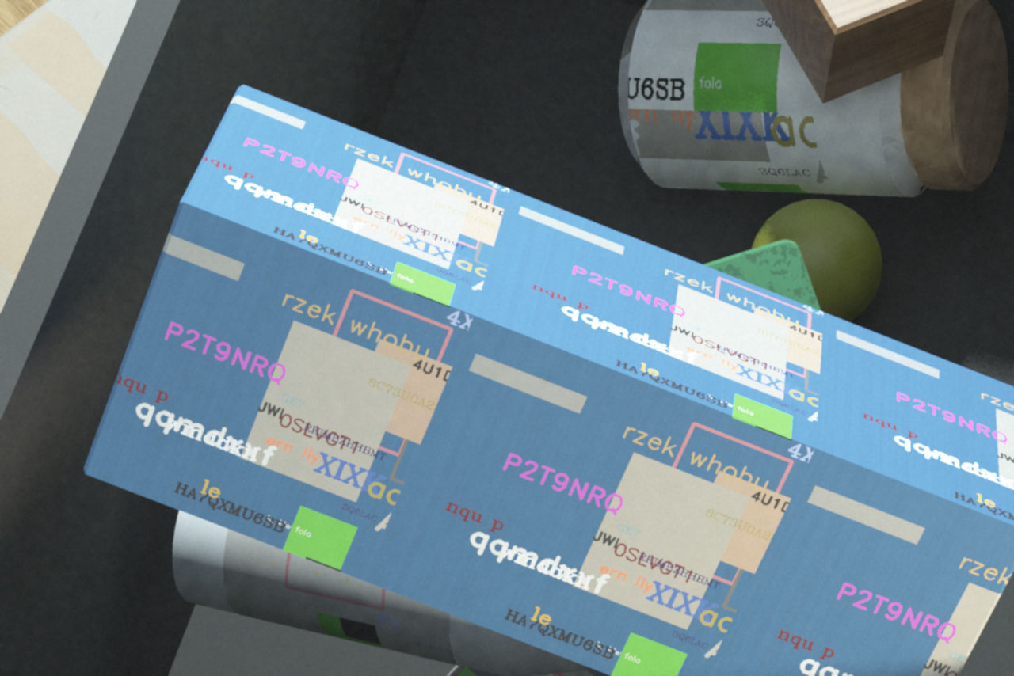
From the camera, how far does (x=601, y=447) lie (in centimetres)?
69.3

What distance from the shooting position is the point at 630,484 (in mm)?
696

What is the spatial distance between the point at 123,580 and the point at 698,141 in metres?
0.224

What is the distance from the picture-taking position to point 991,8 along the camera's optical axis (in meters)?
0.960

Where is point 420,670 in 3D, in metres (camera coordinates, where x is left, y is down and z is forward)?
(0.025, 0.097, 0.941)

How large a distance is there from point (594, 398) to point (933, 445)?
78mm

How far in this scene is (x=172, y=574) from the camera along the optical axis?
36.21 inches

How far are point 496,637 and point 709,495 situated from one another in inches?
5.76

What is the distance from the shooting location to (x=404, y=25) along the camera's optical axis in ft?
3.385

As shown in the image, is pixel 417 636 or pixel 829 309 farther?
pixel 829 309

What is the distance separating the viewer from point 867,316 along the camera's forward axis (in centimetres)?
99.2

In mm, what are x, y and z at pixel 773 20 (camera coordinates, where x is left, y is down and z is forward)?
(-79, -94, 957)

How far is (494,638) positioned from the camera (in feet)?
2.714

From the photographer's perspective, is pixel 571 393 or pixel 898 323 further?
pixel 898 323

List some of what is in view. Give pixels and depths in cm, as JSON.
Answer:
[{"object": "jar", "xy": [772, 124], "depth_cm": 95.4}]

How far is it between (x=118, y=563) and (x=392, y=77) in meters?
0.232

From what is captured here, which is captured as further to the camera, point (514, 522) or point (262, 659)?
point (262, 659)

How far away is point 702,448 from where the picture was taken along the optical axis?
69.0 cm
